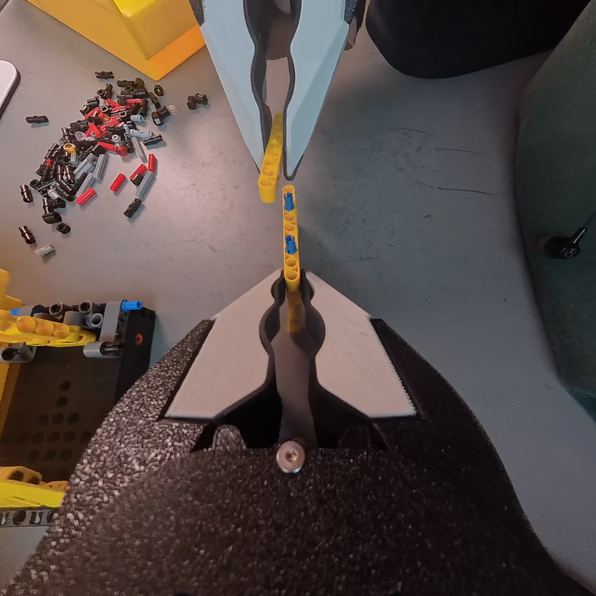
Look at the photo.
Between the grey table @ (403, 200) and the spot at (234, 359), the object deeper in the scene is the grey table @ (403, 200).
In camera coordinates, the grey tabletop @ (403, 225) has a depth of 177 mm.
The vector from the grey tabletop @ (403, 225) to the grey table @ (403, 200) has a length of 22 mm.
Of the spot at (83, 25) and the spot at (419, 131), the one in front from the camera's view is the spot at (419, 131).
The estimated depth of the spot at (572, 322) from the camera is 137 mm.
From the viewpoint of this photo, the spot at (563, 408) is 136 mm away.
